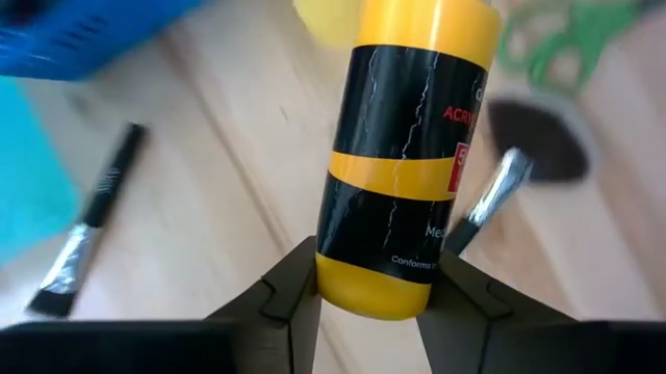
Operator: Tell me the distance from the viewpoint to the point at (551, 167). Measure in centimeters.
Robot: It's roughly 20 cm from the lens.
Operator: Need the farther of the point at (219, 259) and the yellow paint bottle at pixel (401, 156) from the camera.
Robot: I think the point at (219, 259).
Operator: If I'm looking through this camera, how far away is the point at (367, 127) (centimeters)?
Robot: It's roughly 7 cm from the lens.
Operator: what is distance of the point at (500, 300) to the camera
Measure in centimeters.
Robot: Estimated at 6 cm.
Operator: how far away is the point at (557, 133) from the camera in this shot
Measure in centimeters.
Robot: I'd say 20 cm.
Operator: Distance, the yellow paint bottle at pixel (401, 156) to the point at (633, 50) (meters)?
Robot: Somewhere around 0.22 m.
